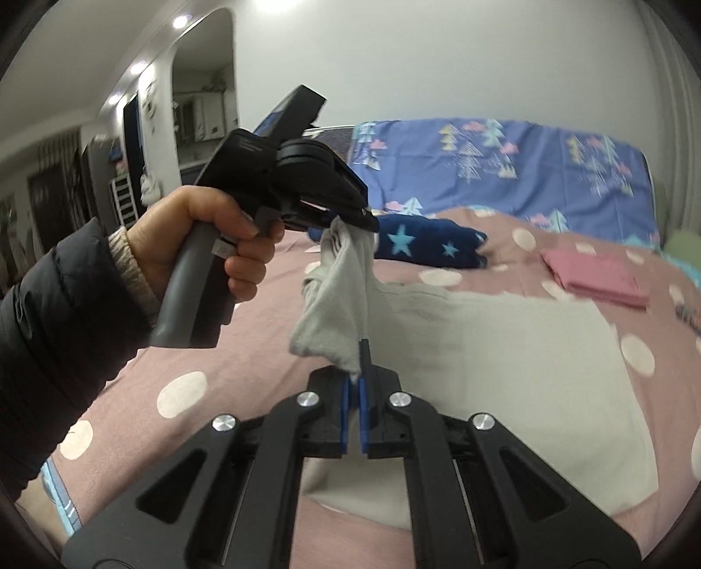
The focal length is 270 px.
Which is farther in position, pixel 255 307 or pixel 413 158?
pixel 413 158

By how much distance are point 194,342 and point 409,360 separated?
8.08 inches

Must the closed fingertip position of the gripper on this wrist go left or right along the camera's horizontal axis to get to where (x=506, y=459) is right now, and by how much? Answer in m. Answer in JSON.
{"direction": "right", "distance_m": 0.041}

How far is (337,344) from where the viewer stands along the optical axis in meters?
0.115

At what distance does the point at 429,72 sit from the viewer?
0.999 metres

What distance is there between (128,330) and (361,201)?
0.606 feet

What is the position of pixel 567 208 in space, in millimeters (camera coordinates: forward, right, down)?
(785, 844, -273)

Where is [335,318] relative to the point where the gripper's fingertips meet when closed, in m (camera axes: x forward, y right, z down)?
(0.002, -0.009, -0.017)

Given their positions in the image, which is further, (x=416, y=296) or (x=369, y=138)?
(x=369, y=138)

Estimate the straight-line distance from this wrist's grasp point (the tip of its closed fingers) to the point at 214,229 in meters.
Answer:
0.109

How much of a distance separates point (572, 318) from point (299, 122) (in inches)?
14.55

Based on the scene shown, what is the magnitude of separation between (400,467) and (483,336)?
176 millimetres

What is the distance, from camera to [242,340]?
11.94 inches

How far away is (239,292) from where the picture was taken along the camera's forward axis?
155 millimetres

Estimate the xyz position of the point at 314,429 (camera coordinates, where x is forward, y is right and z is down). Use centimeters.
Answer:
(7.0, -1.1, 4.4)

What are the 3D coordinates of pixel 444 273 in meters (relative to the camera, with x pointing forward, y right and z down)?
(0.418, 0.148, -0.008)

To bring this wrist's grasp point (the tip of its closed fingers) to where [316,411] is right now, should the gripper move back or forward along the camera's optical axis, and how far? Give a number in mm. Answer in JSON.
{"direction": "back", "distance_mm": 54}

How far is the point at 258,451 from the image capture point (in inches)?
2.15

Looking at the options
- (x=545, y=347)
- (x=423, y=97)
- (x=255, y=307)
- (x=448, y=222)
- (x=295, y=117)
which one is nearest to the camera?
(x=295, y=117)

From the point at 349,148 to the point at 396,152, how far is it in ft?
0.773

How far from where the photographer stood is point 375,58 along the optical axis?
1.078 meters

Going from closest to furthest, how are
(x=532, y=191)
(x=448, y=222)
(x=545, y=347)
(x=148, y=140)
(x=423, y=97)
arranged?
(x=545, y=347)
(x=448, y=222)
(x=532, y=191)
(x=423, y=97)
(x=148, y=140)

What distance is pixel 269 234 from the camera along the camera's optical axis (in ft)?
0.577

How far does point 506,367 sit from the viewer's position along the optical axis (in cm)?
23.1

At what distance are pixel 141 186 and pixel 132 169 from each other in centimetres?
44.3

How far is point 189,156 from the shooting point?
291.7 centimetres
